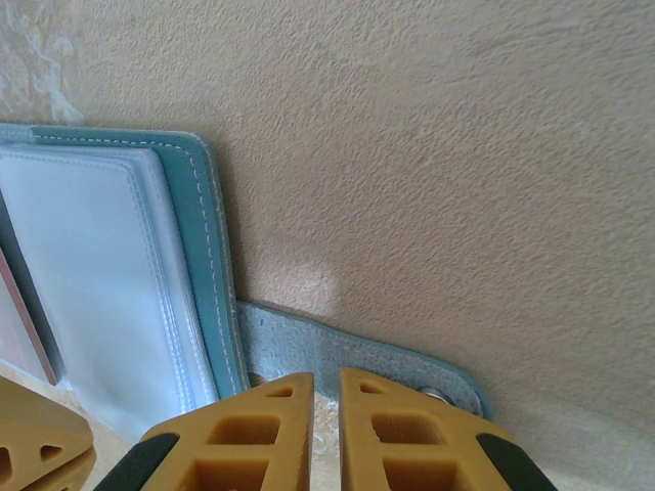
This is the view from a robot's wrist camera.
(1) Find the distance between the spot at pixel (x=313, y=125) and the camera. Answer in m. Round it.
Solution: approximately 0.07 meters
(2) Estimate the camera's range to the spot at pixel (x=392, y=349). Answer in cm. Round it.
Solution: approximately 8 centimeters
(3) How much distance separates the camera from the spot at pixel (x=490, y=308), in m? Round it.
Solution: approximately 0.07 meters
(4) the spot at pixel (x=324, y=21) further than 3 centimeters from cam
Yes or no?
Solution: yes
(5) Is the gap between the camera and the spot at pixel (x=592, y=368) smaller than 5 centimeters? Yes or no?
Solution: no
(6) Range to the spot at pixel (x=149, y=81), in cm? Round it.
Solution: approximately 9 centimeters
